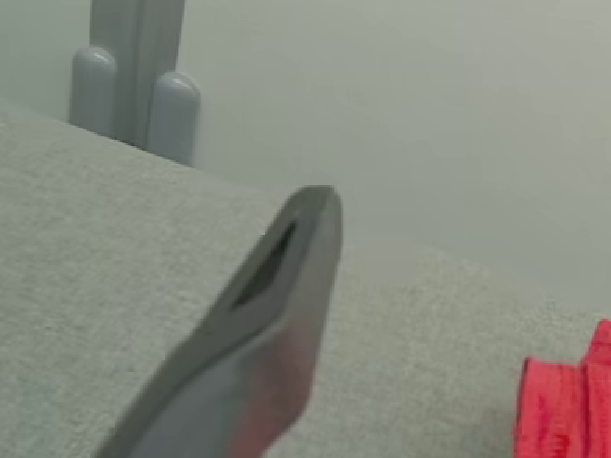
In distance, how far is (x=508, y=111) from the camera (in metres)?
0.63

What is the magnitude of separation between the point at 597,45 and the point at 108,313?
43.3 centimetres

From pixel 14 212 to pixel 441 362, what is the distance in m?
0.18

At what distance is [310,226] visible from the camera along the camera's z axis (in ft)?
0.34

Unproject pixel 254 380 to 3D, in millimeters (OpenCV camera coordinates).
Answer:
(-5, 16, 87)

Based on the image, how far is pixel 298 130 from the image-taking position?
0.70m

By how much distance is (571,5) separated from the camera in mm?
559

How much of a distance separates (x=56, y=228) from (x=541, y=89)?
411 mm

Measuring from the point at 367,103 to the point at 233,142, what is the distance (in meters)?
0.14

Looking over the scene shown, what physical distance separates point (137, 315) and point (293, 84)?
0.40m

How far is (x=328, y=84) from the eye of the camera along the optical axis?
66.4 centimetres

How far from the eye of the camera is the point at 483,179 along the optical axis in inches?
26.52

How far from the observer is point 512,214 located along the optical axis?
687mm

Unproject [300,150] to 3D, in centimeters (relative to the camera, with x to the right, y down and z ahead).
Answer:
(-0.4, -7.2, 71.3)

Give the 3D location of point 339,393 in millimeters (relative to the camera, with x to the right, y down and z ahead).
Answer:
(14, 62, 302)

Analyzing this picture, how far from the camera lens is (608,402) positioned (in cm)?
24.8

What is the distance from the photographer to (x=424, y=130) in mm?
662
